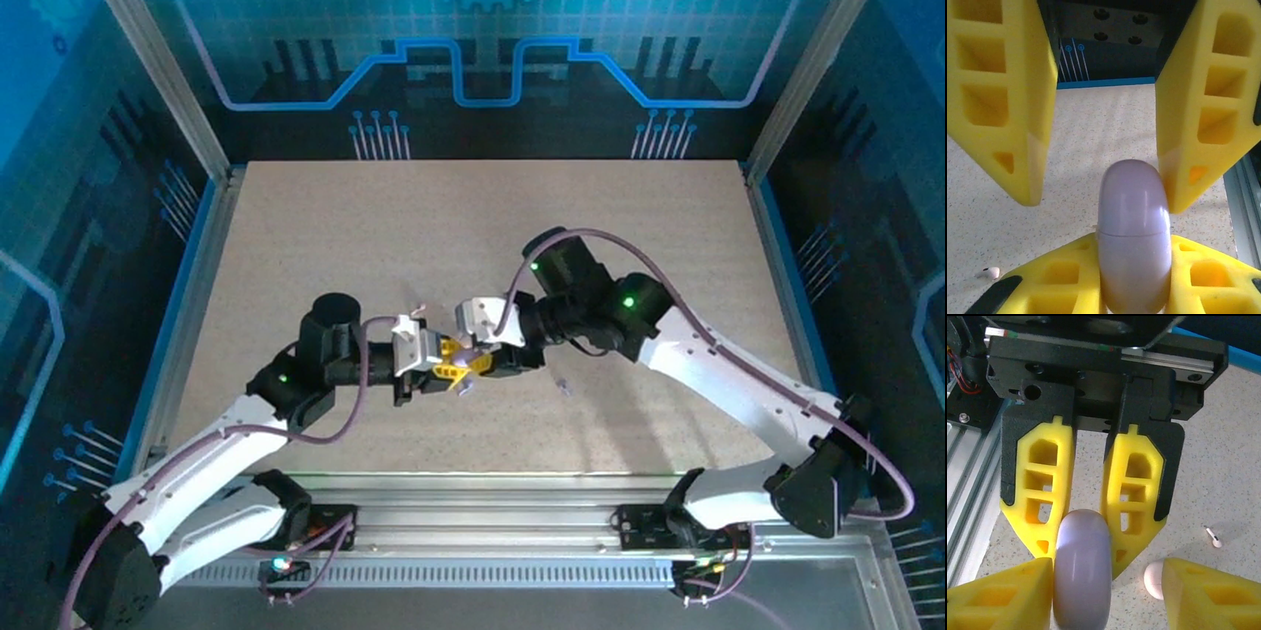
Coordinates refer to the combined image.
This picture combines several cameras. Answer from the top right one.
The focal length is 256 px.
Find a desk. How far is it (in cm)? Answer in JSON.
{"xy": [1087, 131], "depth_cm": 54.7}
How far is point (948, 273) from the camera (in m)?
0.339
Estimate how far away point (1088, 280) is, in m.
0.060
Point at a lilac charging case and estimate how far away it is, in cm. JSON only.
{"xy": [1133, 241], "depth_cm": 6.0}
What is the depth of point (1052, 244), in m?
0.353
